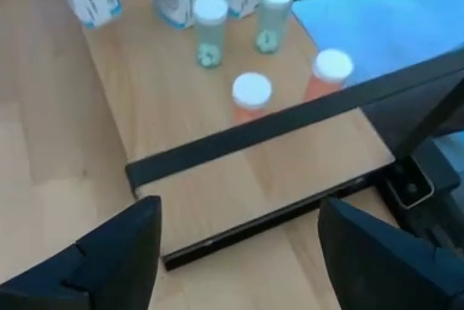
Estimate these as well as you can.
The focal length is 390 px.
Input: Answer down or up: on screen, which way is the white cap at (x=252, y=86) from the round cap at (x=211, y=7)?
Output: down
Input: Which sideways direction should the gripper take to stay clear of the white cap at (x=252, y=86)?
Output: left
